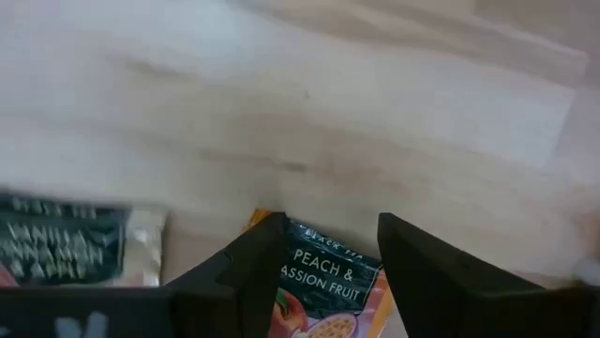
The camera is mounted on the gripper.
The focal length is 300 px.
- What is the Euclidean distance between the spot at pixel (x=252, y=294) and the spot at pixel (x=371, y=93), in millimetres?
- about 70 mm
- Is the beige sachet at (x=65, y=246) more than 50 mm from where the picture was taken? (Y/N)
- Y
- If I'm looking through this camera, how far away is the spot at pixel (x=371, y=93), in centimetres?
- about 9.9 cm
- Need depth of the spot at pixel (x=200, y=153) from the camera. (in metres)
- about 0.095 m
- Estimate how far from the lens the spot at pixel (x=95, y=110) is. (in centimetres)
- about 8.8 cm
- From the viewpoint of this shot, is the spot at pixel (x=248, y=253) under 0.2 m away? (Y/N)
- Y
